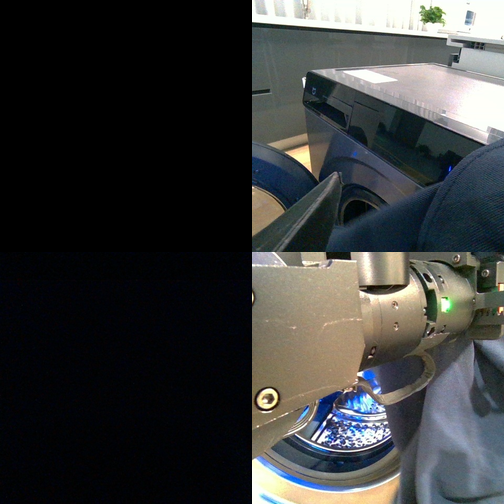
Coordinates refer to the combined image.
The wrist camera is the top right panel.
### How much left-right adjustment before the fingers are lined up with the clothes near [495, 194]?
right 0.025 metres

